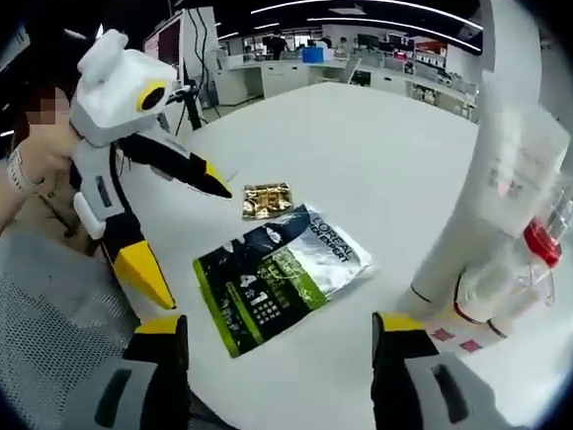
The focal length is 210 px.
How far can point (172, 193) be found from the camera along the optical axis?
0.999 feet

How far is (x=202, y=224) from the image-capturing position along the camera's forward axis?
0.811 feet

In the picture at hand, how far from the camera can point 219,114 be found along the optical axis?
296.6cm

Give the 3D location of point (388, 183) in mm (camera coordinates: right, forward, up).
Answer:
(151, 280, 48)

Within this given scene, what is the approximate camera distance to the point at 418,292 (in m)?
0.13

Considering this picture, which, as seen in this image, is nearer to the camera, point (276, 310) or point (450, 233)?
point (450, 233)

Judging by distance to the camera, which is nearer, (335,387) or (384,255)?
(335,387)

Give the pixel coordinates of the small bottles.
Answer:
[505, 284]

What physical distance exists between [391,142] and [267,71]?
110.41 inches

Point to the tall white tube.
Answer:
(479, 184)

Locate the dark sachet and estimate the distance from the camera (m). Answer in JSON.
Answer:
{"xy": [278, 274], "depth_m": 0.188}

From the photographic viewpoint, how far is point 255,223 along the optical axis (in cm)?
24.1

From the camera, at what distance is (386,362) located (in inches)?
2.44

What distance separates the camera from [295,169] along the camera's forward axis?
0.32 meters

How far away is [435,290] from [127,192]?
48.4 cm

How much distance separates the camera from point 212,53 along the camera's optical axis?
2605 mm

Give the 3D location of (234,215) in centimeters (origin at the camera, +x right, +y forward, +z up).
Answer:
(-6.4, 25.3, -0.1)

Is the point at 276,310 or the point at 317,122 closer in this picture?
the point at 276,310

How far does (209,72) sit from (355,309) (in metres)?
3.97

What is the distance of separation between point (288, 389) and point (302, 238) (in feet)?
0.48
